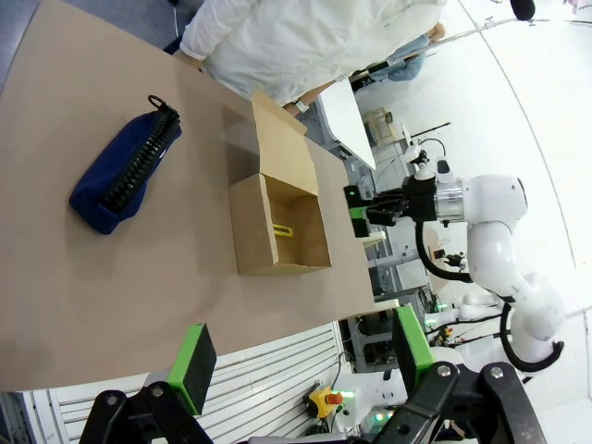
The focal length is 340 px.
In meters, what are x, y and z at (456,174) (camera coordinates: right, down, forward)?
(2.120, -0.696, 4.059)

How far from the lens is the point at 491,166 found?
3.796 meters

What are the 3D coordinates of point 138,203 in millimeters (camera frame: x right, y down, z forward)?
(-200, -30, 391)

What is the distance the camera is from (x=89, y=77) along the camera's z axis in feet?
1.417

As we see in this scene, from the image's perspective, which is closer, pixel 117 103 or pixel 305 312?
pixel 117 103

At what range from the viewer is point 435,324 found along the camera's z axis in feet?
7.925

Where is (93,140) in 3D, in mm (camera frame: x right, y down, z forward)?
(-302, -129, 425)

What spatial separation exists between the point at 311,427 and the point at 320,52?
102.7cm

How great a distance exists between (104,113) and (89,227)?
0.629 feet

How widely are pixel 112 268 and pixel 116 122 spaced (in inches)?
9.30

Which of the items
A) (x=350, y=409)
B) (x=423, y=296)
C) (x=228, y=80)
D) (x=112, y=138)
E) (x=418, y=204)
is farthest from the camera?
(x=423, y=296)

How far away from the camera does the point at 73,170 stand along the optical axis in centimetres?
38.8

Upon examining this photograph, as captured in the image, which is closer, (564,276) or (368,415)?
(368,415)

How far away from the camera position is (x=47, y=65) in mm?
361

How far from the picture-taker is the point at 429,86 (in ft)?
14.143

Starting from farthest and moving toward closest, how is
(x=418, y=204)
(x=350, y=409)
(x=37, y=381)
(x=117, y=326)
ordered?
(x=350, y=409), (x=418, y=204), (x=117, y=326), (x=37, y=381)

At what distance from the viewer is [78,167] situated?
1.296 feet

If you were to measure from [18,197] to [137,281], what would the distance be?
0.681ft

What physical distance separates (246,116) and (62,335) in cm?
65.9

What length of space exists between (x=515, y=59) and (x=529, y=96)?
623mm

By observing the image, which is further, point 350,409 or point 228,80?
point 350,409

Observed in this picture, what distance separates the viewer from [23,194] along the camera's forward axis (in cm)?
31.4

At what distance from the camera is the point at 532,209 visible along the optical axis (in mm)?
3461
